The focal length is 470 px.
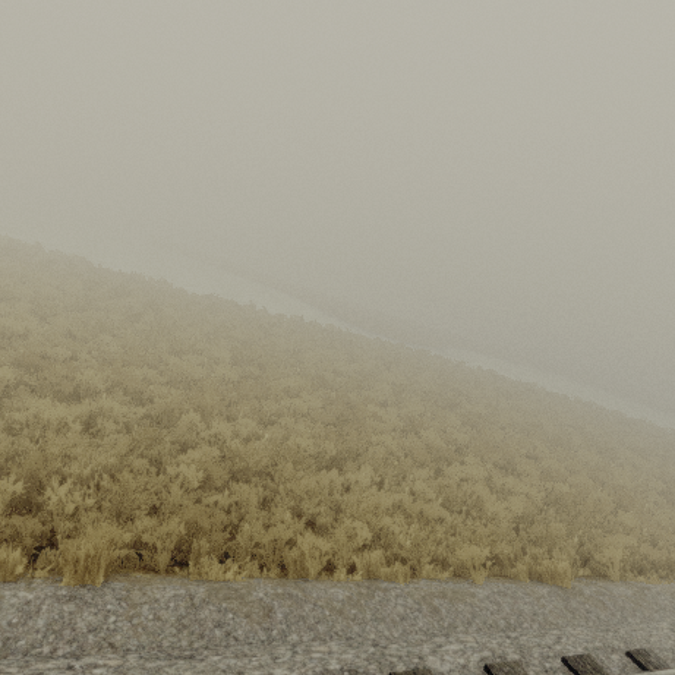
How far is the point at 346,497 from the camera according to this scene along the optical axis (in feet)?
25.5

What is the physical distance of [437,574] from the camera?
672 centimetres

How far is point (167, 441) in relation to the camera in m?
7.60

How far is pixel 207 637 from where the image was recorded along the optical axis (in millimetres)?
3962

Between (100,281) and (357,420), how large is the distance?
13554 mm

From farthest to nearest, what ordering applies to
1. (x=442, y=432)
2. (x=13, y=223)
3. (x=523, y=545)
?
1. (x=13, y=223)
2. (x=442, y=432)
3. (x=523, y=545)

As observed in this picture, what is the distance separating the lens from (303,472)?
328 inches

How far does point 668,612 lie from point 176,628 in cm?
710

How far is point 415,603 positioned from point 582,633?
2142mm

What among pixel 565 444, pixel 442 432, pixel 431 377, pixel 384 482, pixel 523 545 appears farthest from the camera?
pixel 431 377

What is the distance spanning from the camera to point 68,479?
605 cm

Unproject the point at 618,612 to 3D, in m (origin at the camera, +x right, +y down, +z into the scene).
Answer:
(3.96, 3.90, 6.26)

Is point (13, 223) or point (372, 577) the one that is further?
point (13, 223)

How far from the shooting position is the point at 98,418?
8.20 m

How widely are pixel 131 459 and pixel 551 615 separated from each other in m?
6.14

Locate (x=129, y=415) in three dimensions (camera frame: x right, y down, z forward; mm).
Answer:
(-3742, 1444, 8514)

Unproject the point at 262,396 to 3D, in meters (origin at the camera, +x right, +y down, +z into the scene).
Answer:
(-1.93, 1.59, 12.23)

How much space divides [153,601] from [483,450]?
34.6 feet

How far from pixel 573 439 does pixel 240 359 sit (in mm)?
13208

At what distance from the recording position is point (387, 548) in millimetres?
6861

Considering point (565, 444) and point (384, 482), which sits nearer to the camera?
point (384, 482)

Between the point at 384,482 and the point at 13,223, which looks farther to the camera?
the point at 13,223

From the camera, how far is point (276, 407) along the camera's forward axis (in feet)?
37.2
